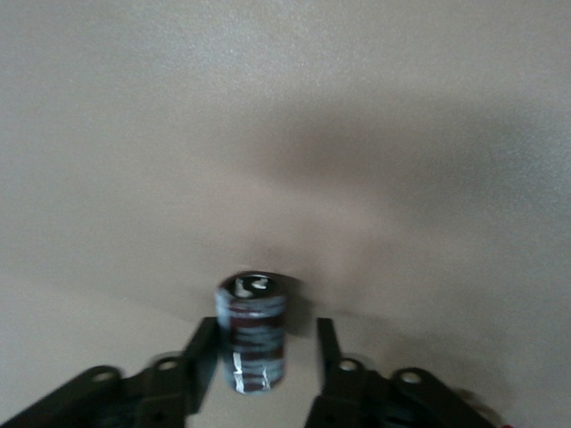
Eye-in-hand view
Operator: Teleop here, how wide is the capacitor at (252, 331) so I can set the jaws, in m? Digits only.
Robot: 0.027
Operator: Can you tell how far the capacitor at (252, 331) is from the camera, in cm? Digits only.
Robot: 13.9
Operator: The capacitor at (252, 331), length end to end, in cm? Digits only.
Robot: 5.1
